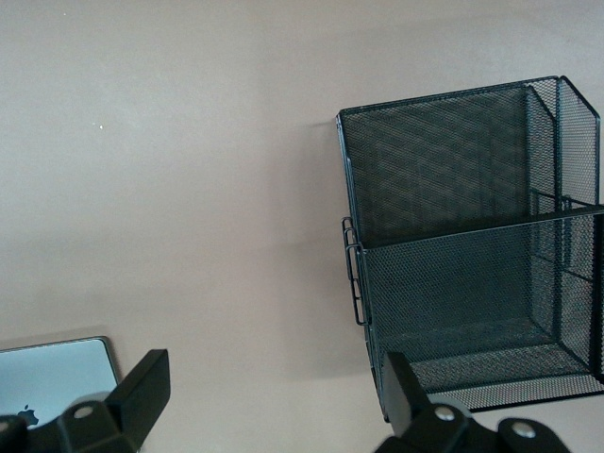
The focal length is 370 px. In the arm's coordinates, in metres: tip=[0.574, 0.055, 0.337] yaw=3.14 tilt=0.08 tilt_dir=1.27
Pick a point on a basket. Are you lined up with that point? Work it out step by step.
Basket: pixel (458, 197)
Where the gripper would land: (299, 223)
Gap right in the picture: about 0.213 m
Gap up in the picture: about 0.033 m
Picture right, in the arm's axes = (cos(yaw), sin(yaw)) = (cos(3.14), sin(3.14)) = (-1.000, 0.002)
Picture up, in the arm's axes = (-sin(yaw), cos(yaw)) = (-0.002, -1.000)
Move = gap right * picture right + gap up * picture up = 0.213 * (-1.000, 0.002) + 0.033 * (-0.002, -1.000) = (-0.213, -0.033) m
New position = tip + move = (0.574, 0.055) + (-0.213, -0.033) = (0.361, 0.022) m
Length of the move = sqrt((-0.213)^2 + (-0.033)^2) = 0.216 m
Lined up (within 0.02 m)? 0.216 >= 0.02, so no
